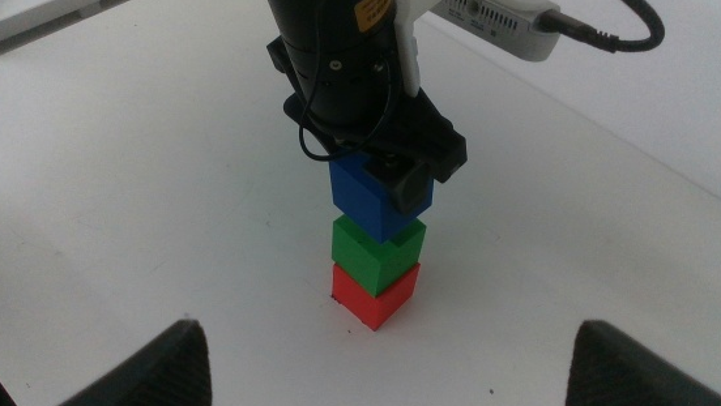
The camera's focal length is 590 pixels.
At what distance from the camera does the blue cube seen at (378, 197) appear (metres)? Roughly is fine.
Roughly 0.37 metres.

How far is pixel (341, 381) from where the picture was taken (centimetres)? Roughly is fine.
Roughly 47 centimetres.

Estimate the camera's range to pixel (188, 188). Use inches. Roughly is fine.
Roughly 23 inches.

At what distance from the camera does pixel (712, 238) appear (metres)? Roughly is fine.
Roughly 0.60 metres.

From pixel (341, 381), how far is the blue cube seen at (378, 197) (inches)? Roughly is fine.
Roughly 7 inches.

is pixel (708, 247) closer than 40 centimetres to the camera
No.

